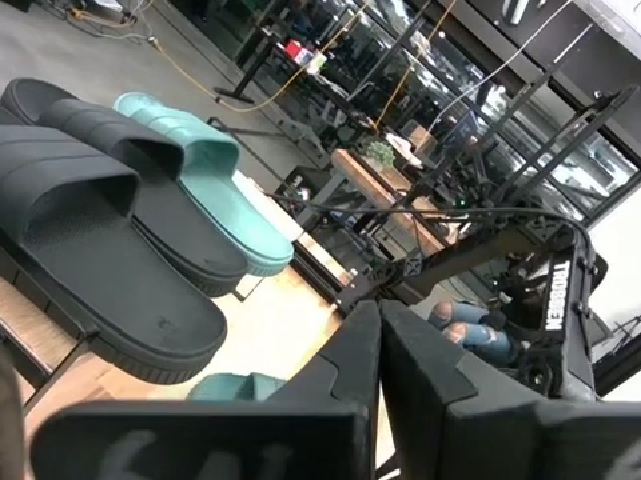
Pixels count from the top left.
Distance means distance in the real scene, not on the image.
(1) How much distance lies between the spot at pixel <417, 155> and the spot at pixel <393, 52>, point to point?
Solution: 2.14 metres
(2) Which has the larger distance to the camera, the spot at pixel <347, 152> or the spot at pixel <417, 155>?
Solution: The spot at pixel <417, 155>
(3) As seen in the photo, which lies farther from the camera: the spot at pixel <108, 103> or the spot at pixel <373, 200>?
Solution: The spot at pixel <108, 103>
(4) Q: distance between the spot at pixel <18, 50> and the spot at pixel <194, 227>?
Solution: 2.92 metres
(5) camera distance: the spot at pixel <393, 52> less than the spot at pixel <194, 227>? Yes or no?
Solution: No
